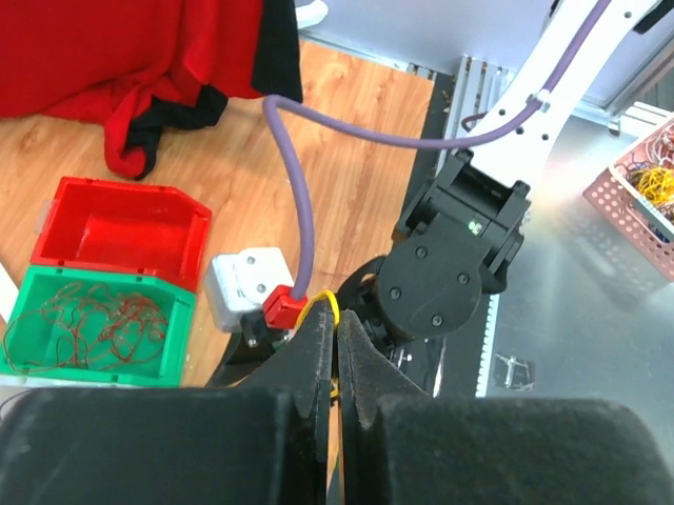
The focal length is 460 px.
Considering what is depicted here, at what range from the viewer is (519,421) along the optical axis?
3.3cm

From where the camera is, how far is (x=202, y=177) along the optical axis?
2.208 feet

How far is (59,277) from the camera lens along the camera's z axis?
0.51 metres

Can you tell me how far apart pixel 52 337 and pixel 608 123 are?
0.95m

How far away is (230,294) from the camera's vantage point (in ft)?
0.80

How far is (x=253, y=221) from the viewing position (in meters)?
0.65

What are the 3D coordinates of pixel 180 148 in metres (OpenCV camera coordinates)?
(-0.237, -0.157, 0.688)

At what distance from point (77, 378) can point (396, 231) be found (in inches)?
14.42

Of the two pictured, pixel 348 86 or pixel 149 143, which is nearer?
pixel 149 143

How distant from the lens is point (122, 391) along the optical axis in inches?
1.36

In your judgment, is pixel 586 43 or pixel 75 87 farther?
pixel 75 87

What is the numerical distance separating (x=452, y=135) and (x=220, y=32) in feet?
1.37

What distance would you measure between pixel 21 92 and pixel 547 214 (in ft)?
2.57

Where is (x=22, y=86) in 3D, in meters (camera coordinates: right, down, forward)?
(-0.414, -0.218, 0.594)

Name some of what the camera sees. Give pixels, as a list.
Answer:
- thin yellow cable (332, 301)

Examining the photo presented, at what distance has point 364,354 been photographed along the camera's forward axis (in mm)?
100

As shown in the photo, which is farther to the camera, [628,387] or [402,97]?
[402,97]

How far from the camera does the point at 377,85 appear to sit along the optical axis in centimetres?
79.4
